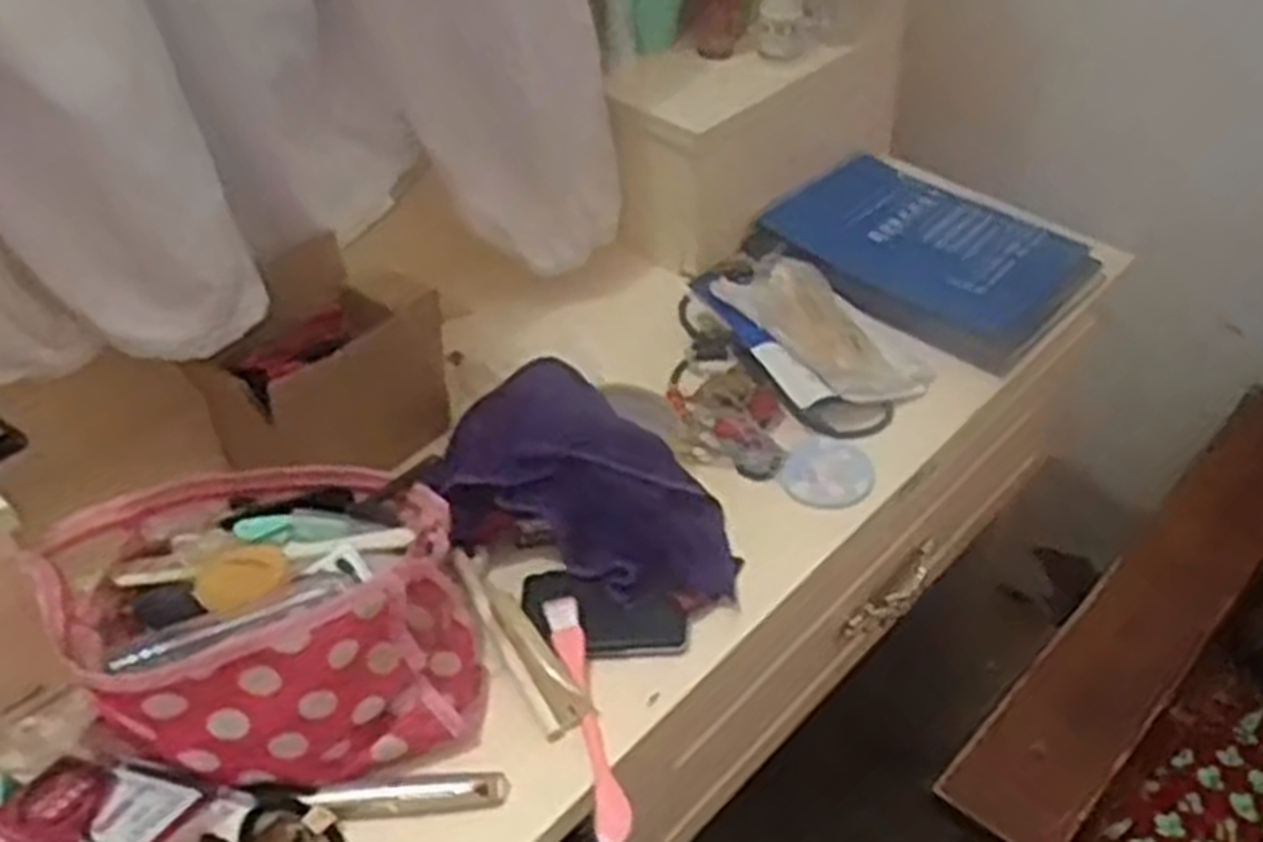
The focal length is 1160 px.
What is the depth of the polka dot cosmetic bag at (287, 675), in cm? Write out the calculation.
Edges: (44, 626), (476, 626)
Physical span ≈ 22.0 cm
Span in pixels = 476 - 44 = 432 px
Distance = focal length · physical span / span in pixels = 1160 · 22.0 / 432 = 59.1 cm
